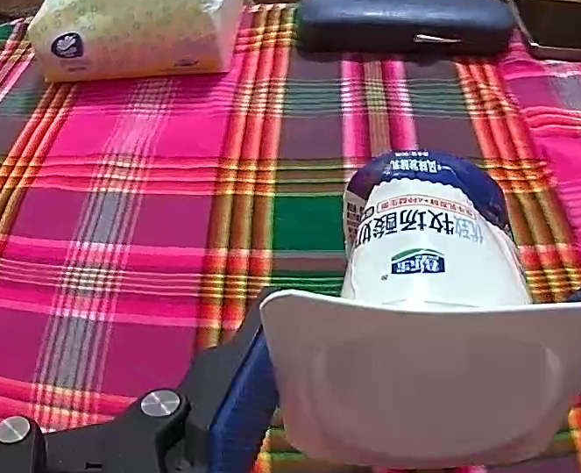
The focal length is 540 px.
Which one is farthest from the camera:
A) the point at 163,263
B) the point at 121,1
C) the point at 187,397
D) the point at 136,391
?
the point at 121,1

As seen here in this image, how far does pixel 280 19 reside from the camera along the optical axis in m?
0.373

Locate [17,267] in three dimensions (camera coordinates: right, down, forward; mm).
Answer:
(-138, 19, 246)

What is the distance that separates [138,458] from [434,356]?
53 mm

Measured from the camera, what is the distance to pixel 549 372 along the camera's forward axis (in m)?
0.090

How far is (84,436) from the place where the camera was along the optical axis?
0.085 meters

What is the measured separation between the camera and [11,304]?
23.3 centimetres

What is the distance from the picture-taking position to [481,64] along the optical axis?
327 mm

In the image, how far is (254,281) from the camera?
235 mm

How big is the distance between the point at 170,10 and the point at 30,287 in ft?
0.584

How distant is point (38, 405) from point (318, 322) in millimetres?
167

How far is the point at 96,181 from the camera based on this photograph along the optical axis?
0.918 feet

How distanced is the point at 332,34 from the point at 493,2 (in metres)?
0.118

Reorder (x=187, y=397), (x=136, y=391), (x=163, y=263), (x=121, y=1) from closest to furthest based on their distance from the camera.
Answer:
(x=187, y=397) < (x=136, y=391) < (x=163, y=263) < (x=121, y=1)

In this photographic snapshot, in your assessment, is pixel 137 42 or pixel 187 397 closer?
pixel 187 397

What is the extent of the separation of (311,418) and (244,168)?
0.617 ft

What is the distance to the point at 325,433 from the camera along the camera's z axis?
11.1 cm

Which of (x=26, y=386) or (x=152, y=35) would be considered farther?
(x=152, y=35)

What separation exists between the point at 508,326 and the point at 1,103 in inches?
14.33

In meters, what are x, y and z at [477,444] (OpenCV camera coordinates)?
(0.037, 0.046, 0.105)

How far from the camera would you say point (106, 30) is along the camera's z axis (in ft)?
1.011

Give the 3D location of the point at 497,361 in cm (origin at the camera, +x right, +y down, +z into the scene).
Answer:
(3.5, 2.3, 9.0)
